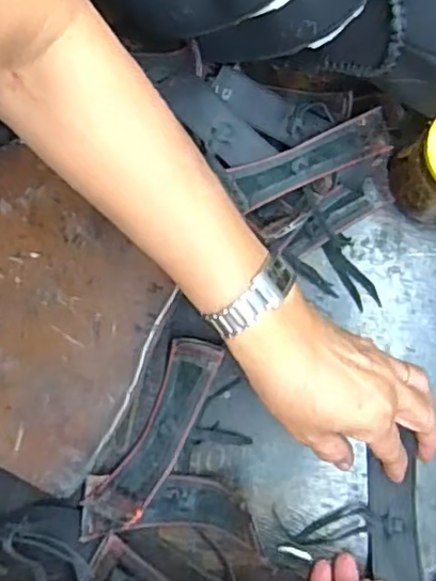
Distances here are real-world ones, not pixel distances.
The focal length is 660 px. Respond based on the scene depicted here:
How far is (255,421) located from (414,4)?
0.297 m

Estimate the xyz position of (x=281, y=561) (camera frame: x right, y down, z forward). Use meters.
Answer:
(0.044, 0.172, 0.473)

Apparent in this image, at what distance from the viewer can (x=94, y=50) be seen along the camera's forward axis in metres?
0.321

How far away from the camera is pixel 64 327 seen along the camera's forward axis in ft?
1.578

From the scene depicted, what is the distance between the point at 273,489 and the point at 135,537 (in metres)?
0.095

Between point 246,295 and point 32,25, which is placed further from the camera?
point 246,295

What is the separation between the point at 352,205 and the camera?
1.565 feet

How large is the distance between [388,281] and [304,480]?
0.480ft

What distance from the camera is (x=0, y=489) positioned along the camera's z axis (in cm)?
49.6

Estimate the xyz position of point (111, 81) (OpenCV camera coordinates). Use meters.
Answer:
(-0.054, -0.108, 0.328)

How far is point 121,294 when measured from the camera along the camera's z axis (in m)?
0.479

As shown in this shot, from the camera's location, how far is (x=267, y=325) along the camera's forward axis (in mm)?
379

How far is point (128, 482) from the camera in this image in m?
0.475

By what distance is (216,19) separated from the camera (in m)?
0.405

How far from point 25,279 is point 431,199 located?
0.947ft

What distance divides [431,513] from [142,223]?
0.280 m

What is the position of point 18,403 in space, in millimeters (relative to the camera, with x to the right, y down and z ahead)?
(-133, 70, 482)

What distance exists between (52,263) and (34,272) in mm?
15

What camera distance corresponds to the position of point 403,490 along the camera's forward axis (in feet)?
1.523
